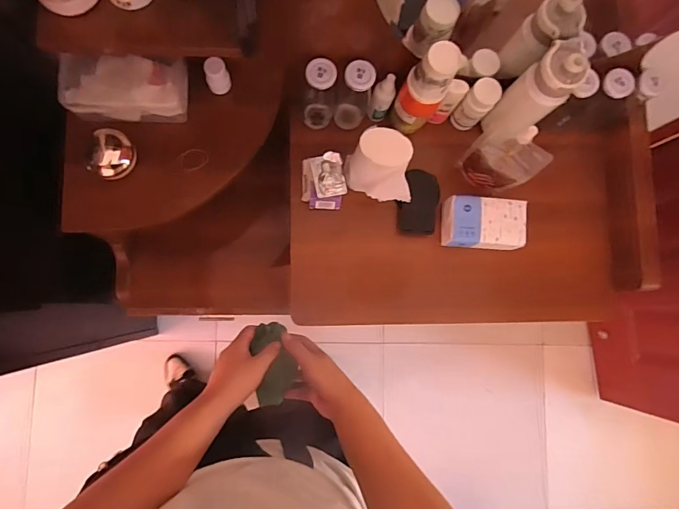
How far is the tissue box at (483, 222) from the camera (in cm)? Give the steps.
Edges: (441, 220), (526, 225)
Real size: about 16.6 cm
Size in the image = sqrt((526 - 441)^2 + (225 - 220)^2) = 85 px
Focal length: about 420 px
Depth = focal length * real size / size in the image = 420 * 16.6 / 85 = 82.0 cm
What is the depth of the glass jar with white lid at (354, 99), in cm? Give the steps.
Edges: (364, 59), (346, 130)
Real size: about 13.2 cm
Size in the image = sqrt((364 - 346)^2 + (130 - 59)^2) = 73 px
Depth = focal length * real size / size in the image = 420 * 13.2 / 73 = 75.9 cm
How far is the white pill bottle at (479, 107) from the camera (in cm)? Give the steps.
Edges: (496, 79), (456, 129)
Real size: about 12.2 cm
Size in the image = sqrt((496 - 456)^2 + (129 - 79)^2) = 64 px
Depth = focal length * real size / size in the image = 420 * 12.2 / 64 = 80.1 cm
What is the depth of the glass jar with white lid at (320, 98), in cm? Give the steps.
Edges: (321, 57), (318, 130)
Real size: about 13.0 cm
Size in the image = sqrt((321 - 318)^2 + (130 - 57)^2) = 73 px
Depth = focal length * real size / size in the image = 420 * 13.0 / 73 = 74.8 cm
